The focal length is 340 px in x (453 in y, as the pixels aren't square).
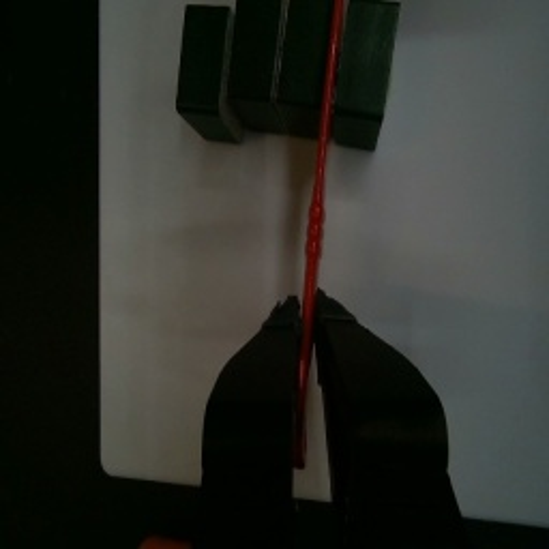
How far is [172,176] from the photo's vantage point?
18.4 centimetres

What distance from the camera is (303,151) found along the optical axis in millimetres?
170

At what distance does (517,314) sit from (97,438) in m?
0.23

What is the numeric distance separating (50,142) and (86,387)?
0.11 m

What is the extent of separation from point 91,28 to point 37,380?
0.525ft

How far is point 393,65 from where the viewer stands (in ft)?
0.53

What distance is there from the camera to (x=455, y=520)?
0.06 metres

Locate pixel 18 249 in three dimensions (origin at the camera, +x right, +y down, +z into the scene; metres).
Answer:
(-0.159, -0.012, 0.204)

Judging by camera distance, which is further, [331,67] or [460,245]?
[460,245]

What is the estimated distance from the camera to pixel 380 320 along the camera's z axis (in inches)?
6.50

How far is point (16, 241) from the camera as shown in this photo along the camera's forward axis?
0.20m

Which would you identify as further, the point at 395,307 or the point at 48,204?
the point at 48,204

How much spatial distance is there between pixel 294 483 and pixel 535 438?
0.373 feet

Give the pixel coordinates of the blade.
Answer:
(324, 151)

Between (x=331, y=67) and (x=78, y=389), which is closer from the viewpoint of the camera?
(x=331, y=67)

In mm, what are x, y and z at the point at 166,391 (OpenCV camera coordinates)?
(-62, 48, 186)

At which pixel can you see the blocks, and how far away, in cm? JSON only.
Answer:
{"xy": [269, 65], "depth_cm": 13.6}

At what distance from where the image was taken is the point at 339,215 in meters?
0.17

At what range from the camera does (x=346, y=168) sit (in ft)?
0.55
